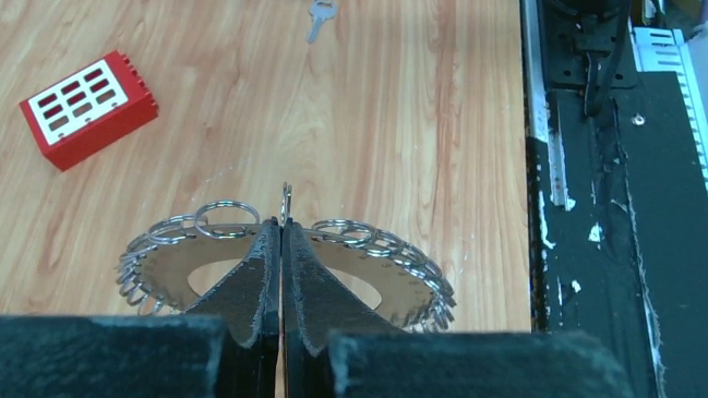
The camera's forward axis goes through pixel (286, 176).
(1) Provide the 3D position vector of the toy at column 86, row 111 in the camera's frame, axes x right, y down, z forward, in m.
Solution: [-0.166, -0.054, 0.390]
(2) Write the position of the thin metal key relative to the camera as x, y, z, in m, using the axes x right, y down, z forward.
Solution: [0.037, -0.164, 0.458]
